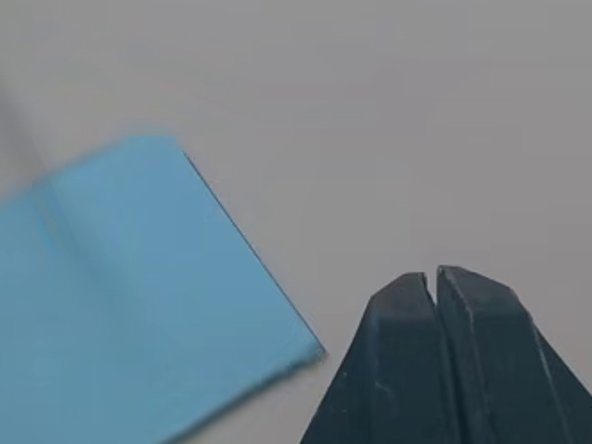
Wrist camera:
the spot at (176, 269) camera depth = 138 mm
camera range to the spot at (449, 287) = 84 mm
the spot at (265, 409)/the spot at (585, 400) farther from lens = The spot at (265, 409)
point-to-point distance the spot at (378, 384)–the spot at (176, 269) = 77 mm
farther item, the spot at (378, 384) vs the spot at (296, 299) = The spot at (296, 299)
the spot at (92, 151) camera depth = 171 mm
